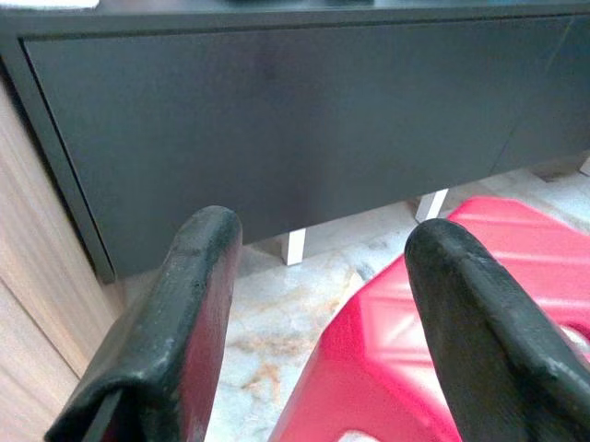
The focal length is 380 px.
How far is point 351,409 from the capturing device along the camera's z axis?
26.8 centimetres

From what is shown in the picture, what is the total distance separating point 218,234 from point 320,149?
475 mm

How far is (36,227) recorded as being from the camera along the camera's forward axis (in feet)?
1.082

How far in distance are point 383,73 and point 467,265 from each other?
1.599ft

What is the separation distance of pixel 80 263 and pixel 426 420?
418 mm

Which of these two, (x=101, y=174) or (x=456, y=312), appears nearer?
(x=456, y=312)

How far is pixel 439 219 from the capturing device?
0.327 feet

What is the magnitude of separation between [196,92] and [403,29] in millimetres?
275

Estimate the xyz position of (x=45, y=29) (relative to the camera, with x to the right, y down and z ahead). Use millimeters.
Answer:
(-212, -163, 315)

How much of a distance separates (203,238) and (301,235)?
0.741 meters

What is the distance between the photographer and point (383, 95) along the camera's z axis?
1.744 feet

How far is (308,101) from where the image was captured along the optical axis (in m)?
0.482

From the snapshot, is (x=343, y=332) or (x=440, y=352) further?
(x=343, y=332)

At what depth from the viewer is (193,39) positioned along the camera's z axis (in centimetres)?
37.2

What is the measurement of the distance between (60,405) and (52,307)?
0.464 ft

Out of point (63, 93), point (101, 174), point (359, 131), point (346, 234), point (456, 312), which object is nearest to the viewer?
point (456, 312)

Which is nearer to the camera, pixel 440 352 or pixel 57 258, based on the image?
pixel 440 352

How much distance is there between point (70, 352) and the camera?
0.344 metres

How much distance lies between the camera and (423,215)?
1006 millimetres

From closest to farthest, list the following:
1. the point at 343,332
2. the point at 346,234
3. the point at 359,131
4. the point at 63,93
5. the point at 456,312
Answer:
the point at 456,312 → the point at 343,332 → the point at 63,93 → the point at 359,131 → the point at 346,234

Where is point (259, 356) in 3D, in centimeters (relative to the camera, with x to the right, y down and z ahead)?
(-7.1, 26.3, 72.2)

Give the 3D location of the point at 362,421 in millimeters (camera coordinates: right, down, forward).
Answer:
(47, 142, 263)

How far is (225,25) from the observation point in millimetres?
378
